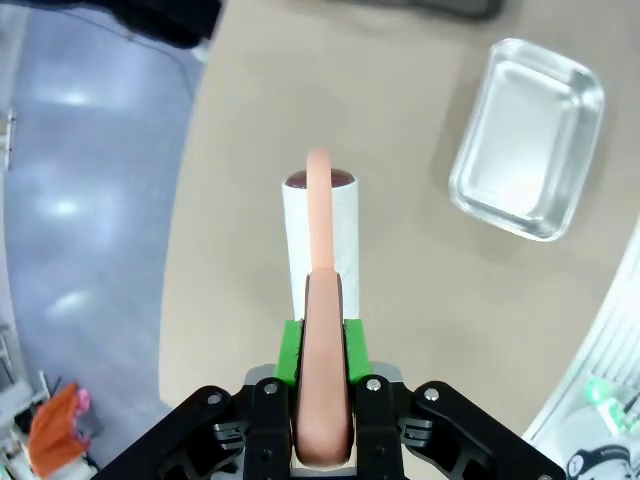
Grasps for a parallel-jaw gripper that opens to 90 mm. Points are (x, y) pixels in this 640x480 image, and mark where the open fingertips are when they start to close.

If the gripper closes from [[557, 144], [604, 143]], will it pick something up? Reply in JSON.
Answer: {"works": true}

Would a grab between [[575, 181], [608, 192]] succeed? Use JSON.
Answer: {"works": false, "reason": "finger_hits_object"}

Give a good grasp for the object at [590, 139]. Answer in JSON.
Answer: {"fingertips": [[560, 149], [596, 160]]}

